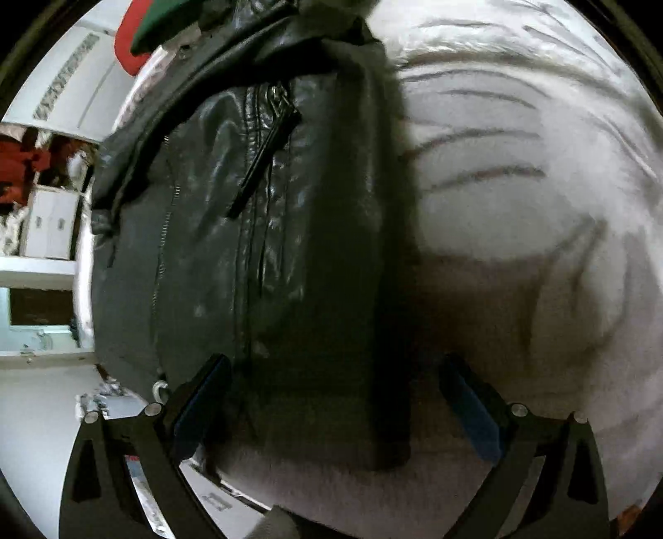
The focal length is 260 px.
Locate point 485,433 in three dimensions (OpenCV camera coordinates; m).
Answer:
(0.052, 0.052, 0.063)

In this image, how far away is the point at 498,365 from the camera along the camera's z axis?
0.308ft

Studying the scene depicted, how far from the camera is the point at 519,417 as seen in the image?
0.191 feet

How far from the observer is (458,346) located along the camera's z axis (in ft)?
0.335

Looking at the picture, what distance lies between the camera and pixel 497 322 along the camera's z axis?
97 millimetres

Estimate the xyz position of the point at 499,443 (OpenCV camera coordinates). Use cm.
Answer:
(5.1, 5.0, 5.3)

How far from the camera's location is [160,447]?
4.7cm

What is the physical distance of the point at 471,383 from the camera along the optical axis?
8.2cm

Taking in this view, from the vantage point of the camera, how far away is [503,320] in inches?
3.78

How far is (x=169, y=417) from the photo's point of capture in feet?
0.213

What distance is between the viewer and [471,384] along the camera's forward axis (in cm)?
8.2
